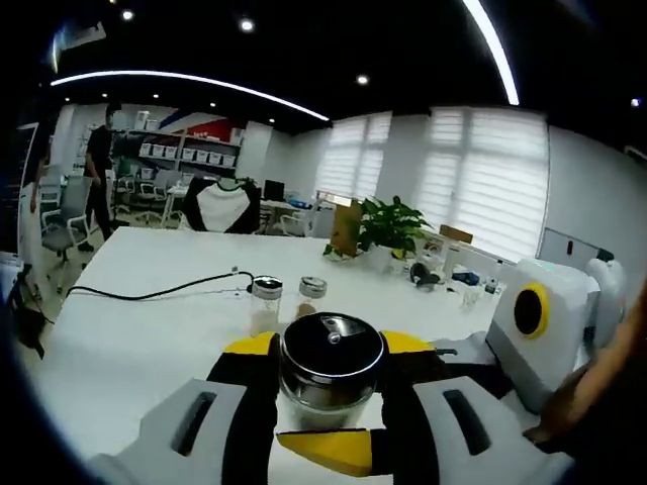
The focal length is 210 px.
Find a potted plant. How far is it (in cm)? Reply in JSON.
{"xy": [389, 226], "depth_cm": 91.1}
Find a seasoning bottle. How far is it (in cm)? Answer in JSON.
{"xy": [266, 287], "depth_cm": 34.7}
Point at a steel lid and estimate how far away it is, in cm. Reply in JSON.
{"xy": [327, 344], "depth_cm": 8.4}
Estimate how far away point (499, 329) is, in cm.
8.9
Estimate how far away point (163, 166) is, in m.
3.462
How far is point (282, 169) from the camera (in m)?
5.388
